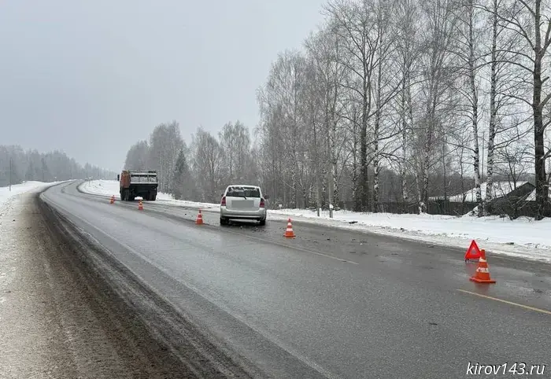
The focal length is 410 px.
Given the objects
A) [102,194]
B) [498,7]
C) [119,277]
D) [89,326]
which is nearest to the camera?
[89,326]

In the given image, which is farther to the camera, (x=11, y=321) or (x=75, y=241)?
(x=75, y=241)

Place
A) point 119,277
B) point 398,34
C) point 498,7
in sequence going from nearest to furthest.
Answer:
point 119,277 < point 498,7 < point 398,34

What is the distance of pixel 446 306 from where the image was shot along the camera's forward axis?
5.71 metres

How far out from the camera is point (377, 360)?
3896 millimetres

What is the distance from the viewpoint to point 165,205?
1310 inches

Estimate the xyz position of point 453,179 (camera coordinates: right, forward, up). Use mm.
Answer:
(23089, 53500, 1280)

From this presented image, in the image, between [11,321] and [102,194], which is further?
[102,194]

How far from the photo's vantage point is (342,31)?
2561 cm

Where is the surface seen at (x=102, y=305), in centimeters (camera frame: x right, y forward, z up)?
(-236, 562, -159)

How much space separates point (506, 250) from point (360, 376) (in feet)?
31.8

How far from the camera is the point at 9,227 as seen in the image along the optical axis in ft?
50.8

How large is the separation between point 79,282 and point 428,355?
5.62 m

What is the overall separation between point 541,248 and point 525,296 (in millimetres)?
6685

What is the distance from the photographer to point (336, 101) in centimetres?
2795

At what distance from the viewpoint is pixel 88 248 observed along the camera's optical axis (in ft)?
34.2

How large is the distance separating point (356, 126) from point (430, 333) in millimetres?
23309

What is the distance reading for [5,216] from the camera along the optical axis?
20578 mm

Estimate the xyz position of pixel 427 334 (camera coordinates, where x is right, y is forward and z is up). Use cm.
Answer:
(169, 459, -162)

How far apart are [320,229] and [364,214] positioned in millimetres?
9718

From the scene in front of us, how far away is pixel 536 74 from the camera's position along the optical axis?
1728 centimetres

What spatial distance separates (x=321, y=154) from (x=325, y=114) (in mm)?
3711

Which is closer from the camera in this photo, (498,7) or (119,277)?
(119,277)
